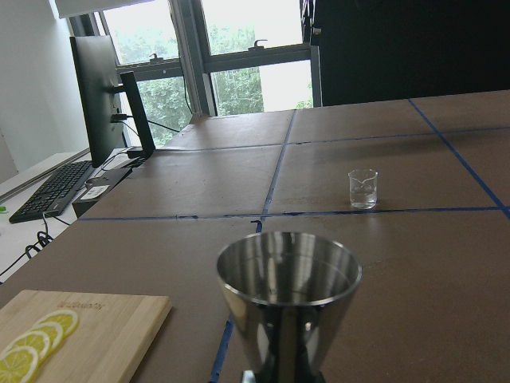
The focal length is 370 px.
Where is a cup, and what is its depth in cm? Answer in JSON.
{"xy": [362, 179], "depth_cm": 68.9}
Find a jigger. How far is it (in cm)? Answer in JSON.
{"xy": [282, 315], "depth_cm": 17.4}
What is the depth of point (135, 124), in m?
1.182
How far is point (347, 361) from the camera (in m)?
0.382
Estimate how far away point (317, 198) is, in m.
0.721
